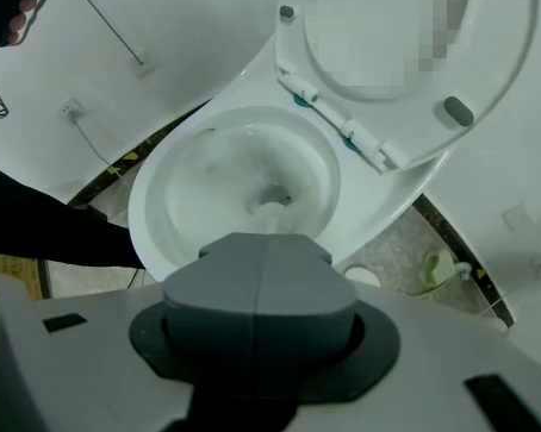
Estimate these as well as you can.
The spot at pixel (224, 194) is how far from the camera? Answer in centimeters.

43.2 cm

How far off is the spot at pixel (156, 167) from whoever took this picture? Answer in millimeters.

297 mm

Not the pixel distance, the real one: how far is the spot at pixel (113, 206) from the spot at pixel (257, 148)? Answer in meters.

0.799 m

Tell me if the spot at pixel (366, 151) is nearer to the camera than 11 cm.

no

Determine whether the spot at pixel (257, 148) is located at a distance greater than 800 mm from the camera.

no

